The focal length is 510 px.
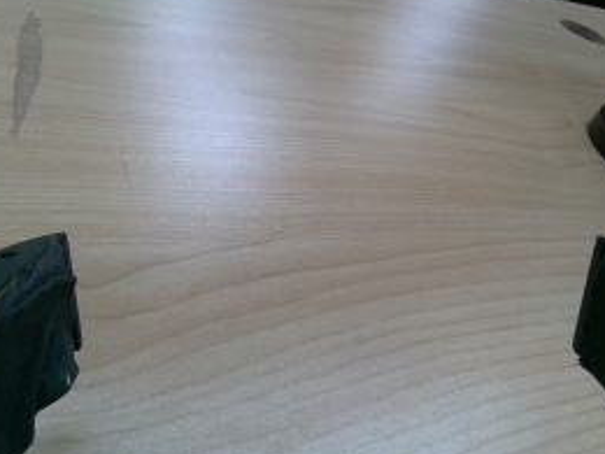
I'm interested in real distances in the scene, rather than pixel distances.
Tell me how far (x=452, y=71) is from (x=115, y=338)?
0.276 meters

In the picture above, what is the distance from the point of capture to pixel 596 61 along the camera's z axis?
44.1 cm

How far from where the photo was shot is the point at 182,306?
138 millimetres

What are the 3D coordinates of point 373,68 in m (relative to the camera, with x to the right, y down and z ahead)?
(0.040, -0.089, 0.292)

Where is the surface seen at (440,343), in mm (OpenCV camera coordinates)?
(43, 36, 158)

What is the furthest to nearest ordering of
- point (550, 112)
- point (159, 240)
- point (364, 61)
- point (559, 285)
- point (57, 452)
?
1. point (550, 112)
2. point (364, 61)
3. point (559, 285)
4. point (159, 240)
5. point (57, 452)

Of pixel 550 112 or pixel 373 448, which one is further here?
pixel 550 112

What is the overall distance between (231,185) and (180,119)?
1.61 inches

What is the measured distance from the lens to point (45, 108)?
0.594 ft

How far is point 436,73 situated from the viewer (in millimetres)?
316

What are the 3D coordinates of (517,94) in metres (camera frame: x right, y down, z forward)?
(0.136, -0.084, 0.331)

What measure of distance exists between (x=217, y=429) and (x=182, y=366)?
0.018 m

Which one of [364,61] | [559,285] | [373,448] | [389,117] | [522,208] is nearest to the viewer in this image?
[373,448]

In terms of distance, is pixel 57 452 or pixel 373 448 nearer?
pixel 57 452

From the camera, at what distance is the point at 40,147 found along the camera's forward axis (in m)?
0.166

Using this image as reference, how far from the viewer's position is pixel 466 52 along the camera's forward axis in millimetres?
360

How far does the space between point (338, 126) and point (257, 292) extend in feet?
0.361

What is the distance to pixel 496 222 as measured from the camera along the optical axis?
0.217 metres

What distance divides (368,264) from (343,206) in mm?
29

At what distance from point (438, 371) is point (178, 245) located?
0.285 ft

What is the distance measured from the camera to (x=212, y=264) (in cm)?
15.3

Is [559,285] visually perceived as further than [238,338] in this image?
Yes

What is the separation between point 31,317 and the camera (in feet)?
0.225
